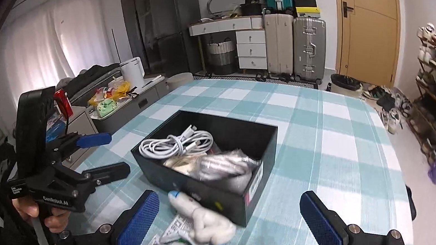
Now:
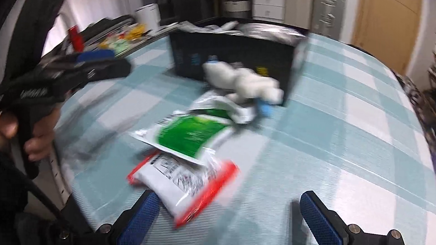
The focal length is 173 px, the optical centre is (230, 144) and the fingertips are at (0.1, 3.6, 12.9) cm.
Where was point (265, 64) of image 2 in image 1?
[220, 200]
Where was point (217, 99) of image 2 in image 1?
[180, 234]
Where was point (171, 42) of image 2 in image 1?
[138, 162]
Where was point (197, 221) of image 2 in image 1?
out of view
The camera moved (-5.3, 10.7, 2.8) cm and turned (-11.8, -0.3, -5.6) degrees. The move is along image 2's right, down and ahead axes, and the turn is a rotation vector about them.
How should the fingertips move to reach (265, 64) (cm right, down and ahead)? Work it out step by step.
Same point in image 1: (220, 200)
Lens distortion: too large to triangulate
Estimated depth ≈ 16.2 cm
Right of the camera ≈ 3.7 cm
Down from the camera ≈ -8.3 cm
From the fingertips = (right, down, depth) − fingertips = (3.7, -8.3, 16.2) − (0.1, 3.6, 12.9) = (3.6, -11.9, 3.3) cm
Is that point where the fingertips would close? no
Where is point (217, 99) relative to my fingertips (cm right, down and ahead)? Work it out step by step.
Same point in image 1: (180, 234)
Lens distortion: too large to triangulate
Estimated depth ≈ 16.7 cm
Right of the camera ≈ -1.3 cm
Down from the camera ≈ -4.5 cm
From the fingertips = (right, down, depth) − fingertips = (-1.3, -4.5, 16.7) − (0.1, 3.6, 12.9) = (-1.4, -8.1, 3.8) cm
Is that point where the fingertips would close? no
